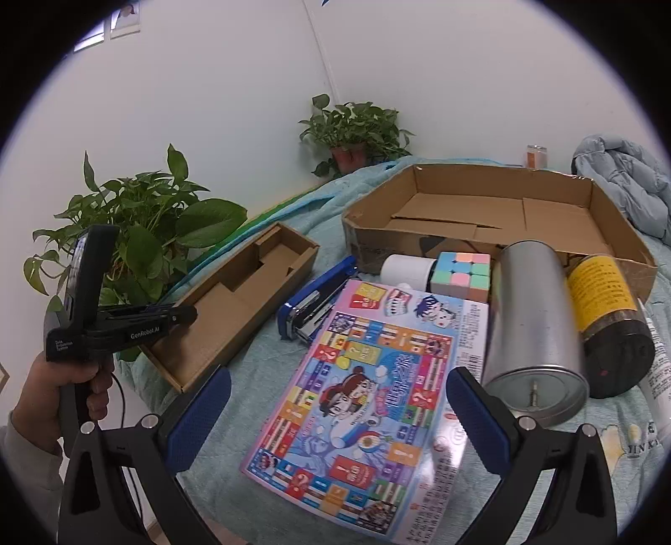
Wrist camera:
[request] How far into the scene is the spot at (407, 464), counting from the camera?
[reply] about 114 millimetres
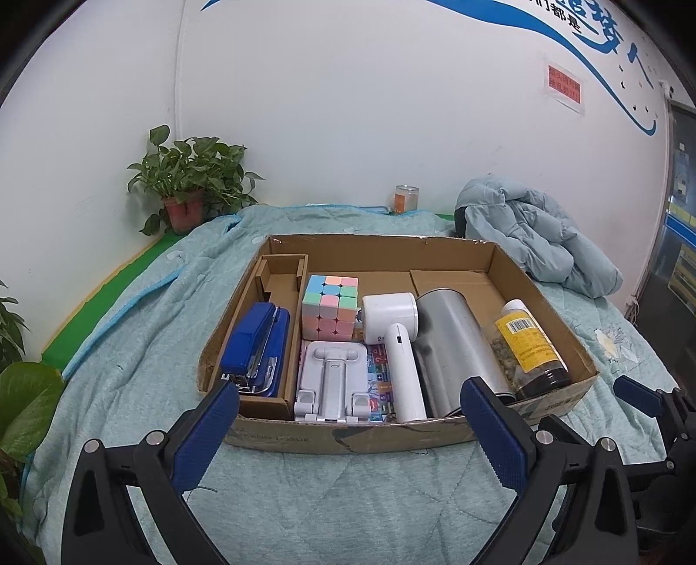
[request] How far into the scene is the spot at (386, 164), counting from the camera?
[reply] about 867 millimetres
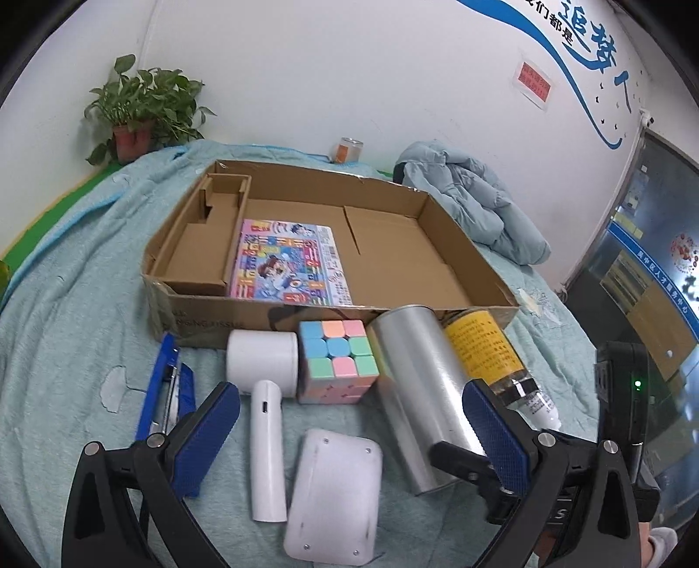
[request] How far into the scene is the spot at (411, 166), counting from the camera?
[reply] about 621 millimetres
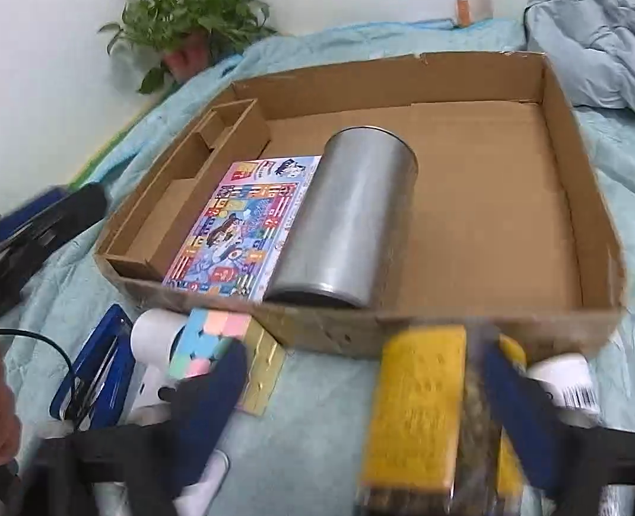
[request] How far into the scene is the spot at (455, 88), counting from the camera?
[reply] about 394 millimetres
